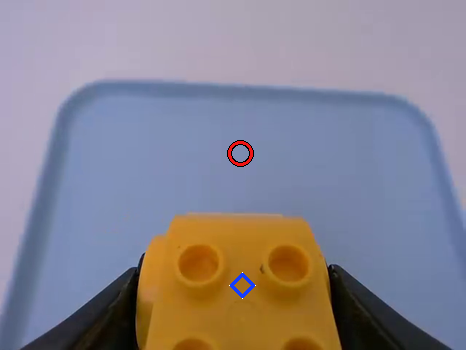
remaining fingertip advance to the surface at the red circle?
11.9 cm
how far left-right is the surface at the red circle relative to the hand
0.3 cm to the right
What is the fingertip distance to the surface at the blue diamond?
2.9 cm
